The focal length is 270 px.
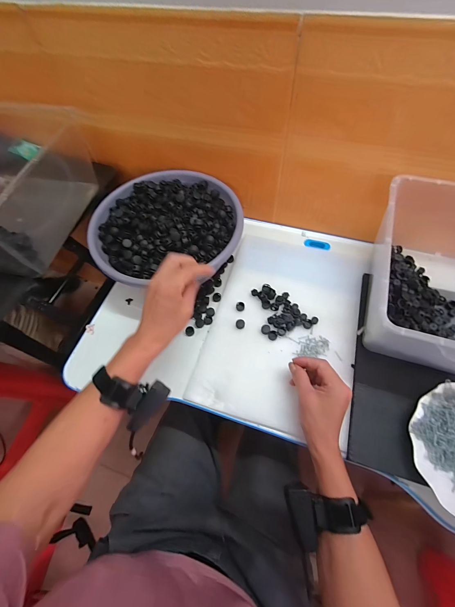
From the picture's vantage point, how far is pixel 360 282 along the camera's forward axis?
0.549m

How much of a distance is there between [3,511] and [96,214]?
1.547 ft

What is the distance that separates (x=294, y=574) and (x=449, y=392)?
1.170 ft

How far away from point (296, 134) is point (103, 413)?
0.531m

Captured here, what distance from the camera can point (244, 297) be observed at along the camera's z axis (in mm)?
545

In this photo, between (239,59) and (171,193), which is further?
(171,193)

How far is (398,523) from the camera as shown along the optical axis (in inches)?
35.94

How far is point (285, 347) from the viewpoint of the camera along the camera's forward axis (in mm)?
489

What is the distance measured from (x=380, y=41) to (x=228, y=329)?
460 mm

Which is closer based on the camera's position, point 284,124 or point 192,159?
point 284,124

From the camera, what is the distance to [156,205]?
53.7 cm

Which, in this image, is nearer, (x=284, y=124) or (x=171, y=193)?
(x=284, y=124)

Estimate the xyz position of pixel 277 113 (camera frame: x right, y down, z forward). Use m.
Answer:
(0.083, -0.319, 0.453)

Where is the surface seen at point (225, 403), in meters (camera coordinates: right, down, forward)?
(-0.004, 0.170, 0.458)

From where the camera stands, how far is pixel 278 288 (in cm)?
57.3

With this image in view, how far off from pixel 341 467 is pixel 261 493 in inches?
8.27

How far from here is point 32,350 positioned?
2.816 ft

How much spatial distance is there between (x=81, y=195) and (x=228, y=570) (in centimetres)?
71.8

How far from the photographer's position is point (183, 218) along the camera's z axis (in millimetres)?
511

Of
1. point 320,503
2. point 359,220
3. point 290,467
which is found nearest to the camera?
point 320,503

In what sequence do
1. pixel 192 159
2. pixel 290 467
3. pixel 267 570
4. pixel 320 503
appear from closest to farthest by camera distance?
1. pixel 320 503
2. pixel 267 570
3. pixel 290 467
4. pixel 192 159

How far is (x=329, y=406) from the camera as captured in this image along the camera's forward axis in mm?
373

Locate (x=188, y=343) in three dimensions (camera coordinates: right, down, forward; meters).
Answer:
(-0.073, 0.075, 0.512)
